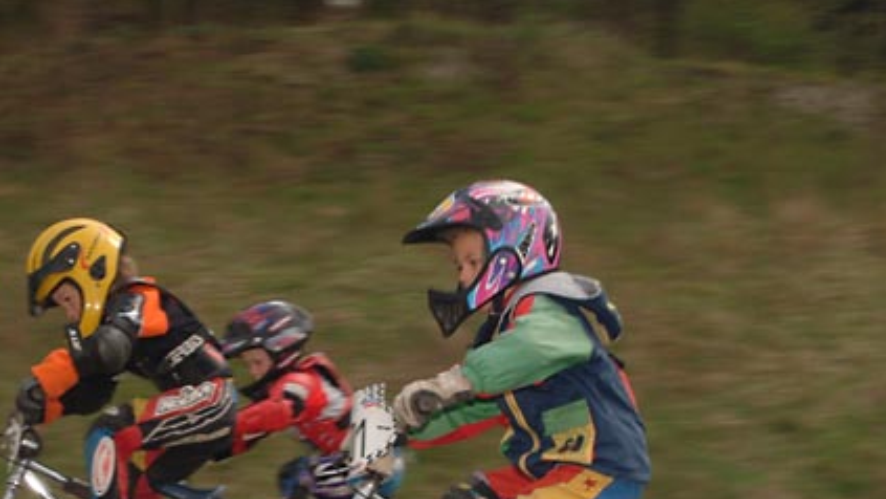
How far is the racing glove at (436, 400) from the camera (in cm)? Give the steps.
Endpoints: (394, 418), (464, 374)
Physical span ≈ 15.6 cm
Span in pixels = √((464 − 394)² + (418 − 374)²) = 83 px
Focal length ≈ 2420 px
Depth = focal length × physical span / span in pixels = 2420 × 15.6 / 83 = 454.8 cm
